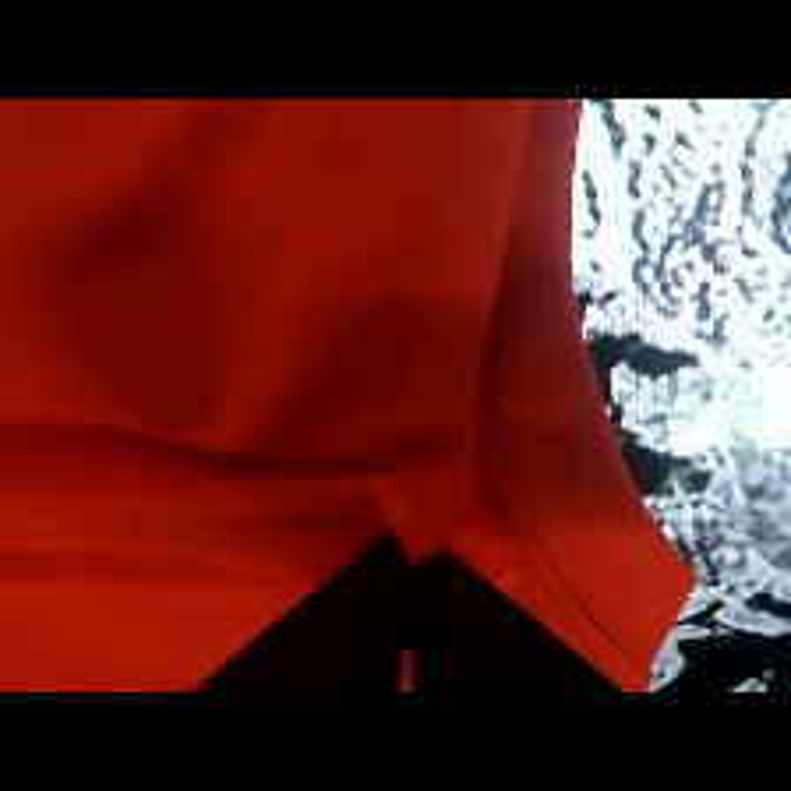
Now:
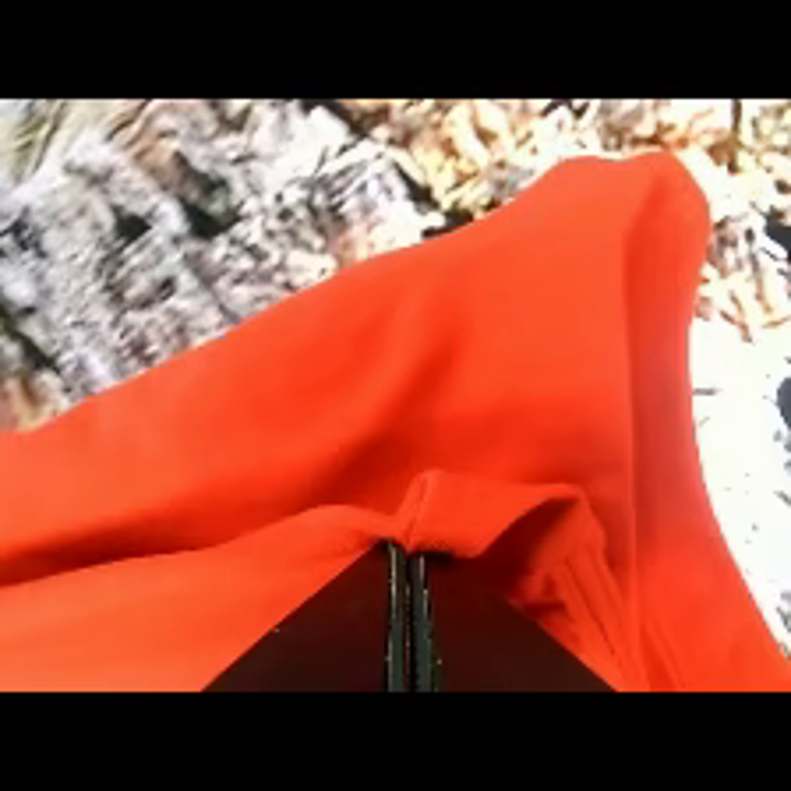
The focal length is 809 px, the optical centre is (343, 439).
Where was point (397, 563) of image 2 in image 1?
on the gripper
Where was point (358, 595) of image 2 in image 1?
on the gripper
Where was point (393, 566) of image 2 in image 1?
on the gripper
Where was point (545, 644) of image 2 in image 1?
on the gripper
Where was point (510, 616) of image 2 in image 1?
on the gripper
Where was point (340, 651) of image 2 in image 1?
on the gripper
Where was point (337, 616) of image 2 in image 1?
on the gripper
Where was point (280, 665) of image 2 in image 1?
on the gripper
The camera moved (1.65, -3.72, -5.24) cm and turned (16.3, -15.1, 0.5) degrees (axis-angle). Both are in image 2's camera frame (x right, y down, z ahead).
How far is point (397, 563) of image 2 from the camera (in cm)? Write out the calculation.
Match in image 1: it moves with the camera, so can't triangulate
Depth by eye ≈ 14.7 cm
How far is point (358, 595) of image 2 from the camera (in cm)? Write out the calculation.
Match in image 1: it moves with the camera, so can't triangulate
Depth by eye ≈ 13.0 cm
